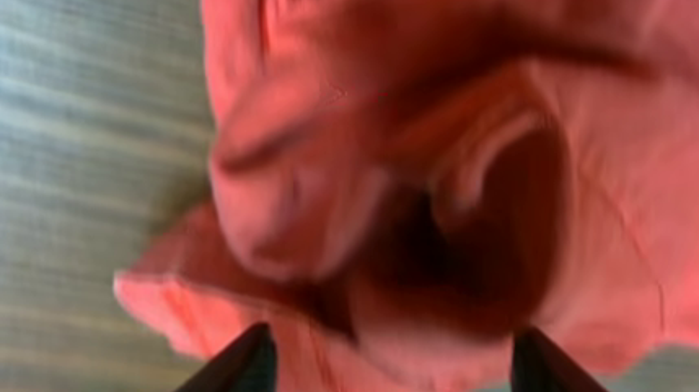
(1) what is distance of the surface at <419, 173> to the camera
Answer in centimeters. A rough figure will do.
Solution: Approximately 12 cm.
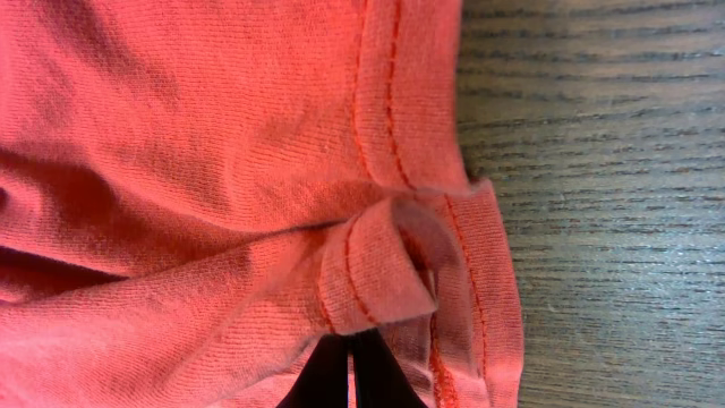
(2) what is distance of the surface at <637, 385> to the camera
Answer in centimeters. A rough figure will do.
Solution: Approximately 9 cm.
